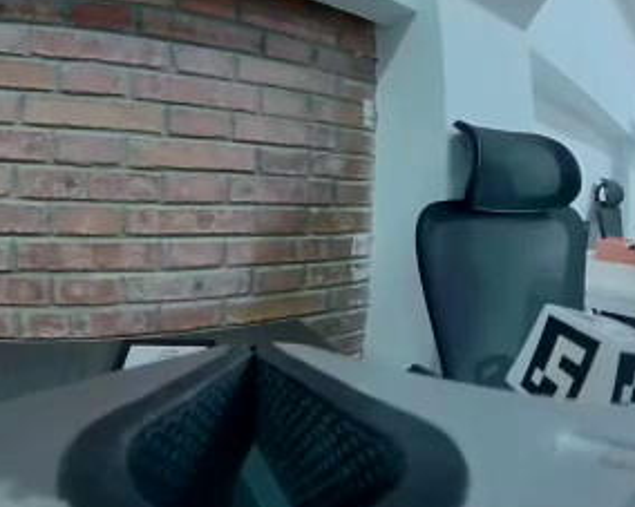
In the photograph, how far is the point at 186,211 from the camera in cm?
54.2

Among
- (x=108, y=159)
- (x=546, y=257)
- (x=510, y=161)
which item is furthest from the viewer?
(x=546, y=257)

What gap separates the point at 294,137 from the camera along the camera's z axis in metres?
0.632

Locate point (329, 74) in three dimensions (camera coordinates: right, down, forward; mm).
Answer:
(38, -372, 651)

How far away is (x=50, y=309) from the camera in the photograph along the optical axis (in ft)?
1.455

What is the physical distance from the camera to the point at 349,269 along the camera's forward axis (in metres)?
0.777

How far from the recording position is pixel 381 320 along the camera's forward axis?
79.1 centimetres

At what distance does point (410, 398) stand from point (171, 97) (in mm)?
558

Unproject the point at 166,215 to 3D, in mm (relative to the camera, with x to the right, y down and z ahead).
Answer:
(-250, -57, 524)

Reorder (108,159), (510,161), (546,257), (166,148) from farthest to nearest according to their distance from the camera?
(546,257) → (510,161) → (166,148) → (108,159)

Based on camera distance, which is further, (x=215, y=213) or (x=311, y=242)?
(x=311, y=242)

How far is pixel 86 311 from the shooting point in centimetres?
47.9

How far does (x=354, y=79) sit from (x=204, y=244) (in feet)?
1.585

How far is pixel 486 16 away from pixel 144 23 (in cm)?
75.0

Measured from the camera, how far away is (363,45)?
688mm

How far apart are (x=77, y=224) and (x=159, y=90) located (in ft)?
0.862

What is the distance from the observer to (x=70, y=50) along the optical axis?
36.6cm

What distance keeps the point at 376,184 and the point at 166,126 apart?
1.564 feet

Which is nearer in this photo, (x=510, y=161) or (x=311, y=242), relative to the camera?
(x=510, y=161)

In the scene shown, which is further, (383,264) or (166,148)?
(383,264)

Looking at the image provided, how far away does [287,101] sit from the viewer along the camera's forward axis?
1.991 ft

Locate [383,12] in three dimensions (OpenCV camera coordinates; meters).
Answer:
(0.162, -0.490, 0.597)

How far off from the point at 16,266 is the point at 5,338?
0.414 ft
